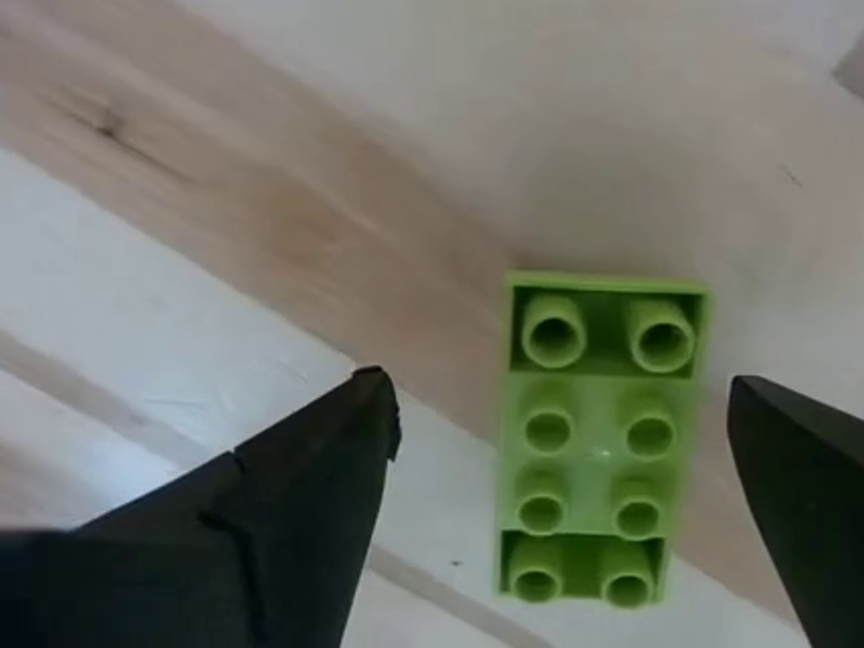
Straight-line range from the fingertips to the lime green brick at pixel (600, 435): 0.8 centimetres.
